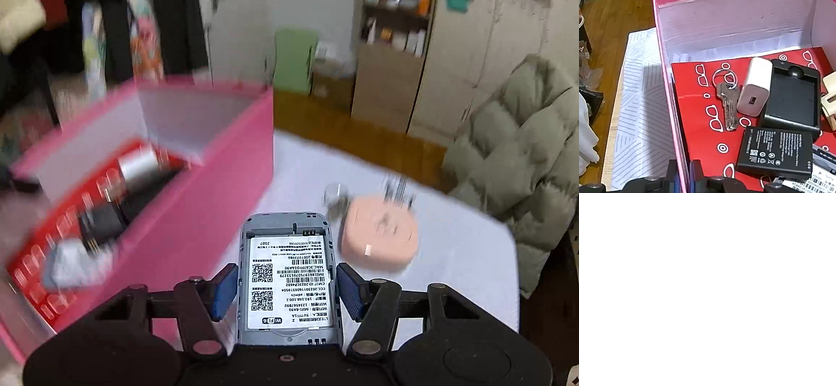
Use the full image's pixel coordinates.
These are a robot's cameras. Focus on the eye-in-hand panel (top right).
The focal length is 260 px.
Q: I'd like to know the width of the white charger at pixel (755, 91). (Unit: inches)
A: 0.9 inches
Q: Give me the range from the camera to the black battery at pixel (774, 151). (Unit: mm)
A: 207 millimetres
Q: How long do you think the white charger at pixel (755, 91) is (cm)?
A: 5.7 centimetres
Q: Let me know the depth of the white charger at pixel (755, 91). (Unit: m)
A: 0.224 metres
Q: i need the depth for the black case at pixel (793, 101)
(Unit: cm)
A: 24.0 centimetres
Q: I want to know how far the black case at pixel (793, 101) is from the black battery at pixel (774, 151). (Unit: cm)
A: 6.3 centimetres
